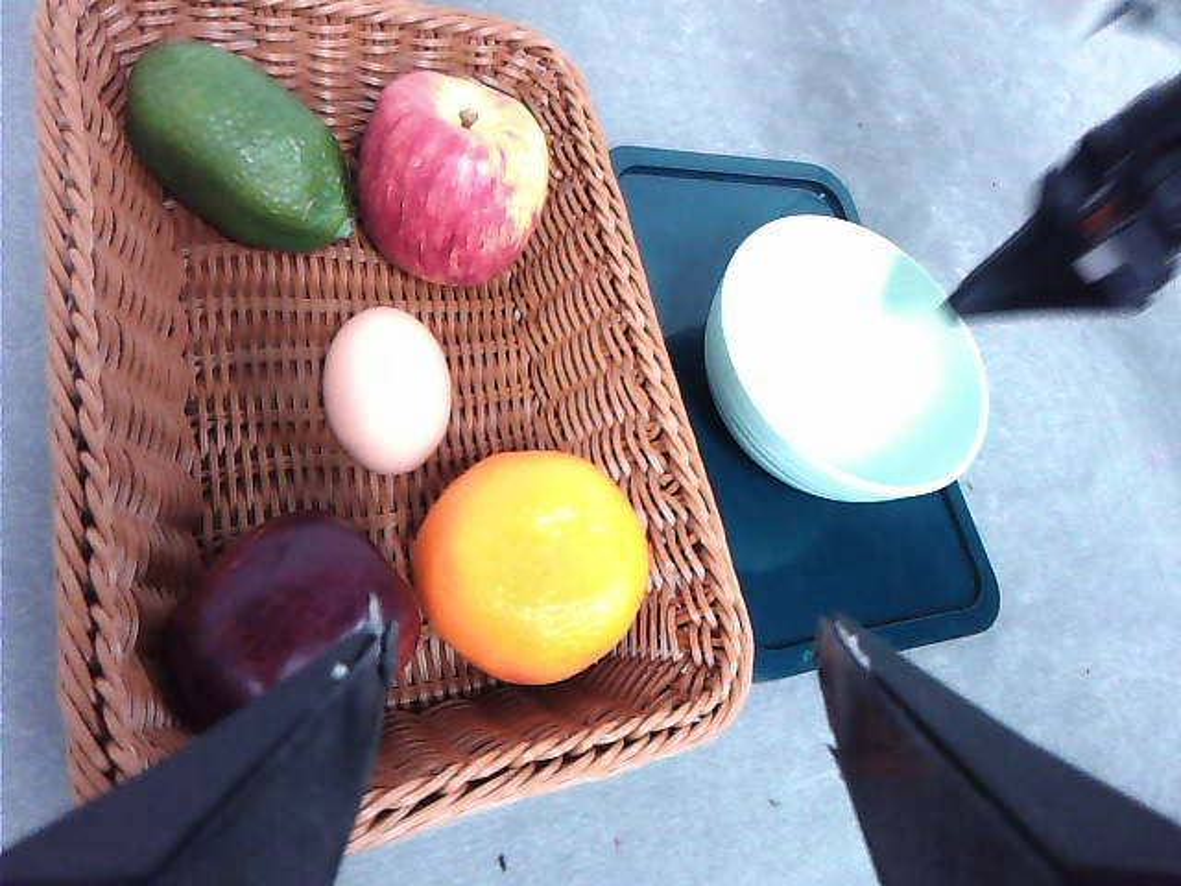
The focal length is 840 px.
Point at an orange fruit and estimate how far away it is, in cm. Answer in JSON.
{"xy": [530, 549], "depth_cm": 25.8}
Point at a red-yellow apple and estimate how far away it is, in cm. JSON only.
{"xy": [453, 176], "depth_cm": 29.5}
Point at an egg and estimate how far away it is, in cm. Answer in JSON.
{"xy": [388, 379], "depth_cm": 28.5}
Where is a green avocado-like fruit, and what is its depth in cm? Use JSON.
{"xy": [231, 143], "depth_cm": 28.4}
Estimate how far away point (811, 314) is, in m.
0.42
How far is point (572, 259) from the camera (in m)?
0.34
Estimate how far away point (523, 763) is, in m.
0.24
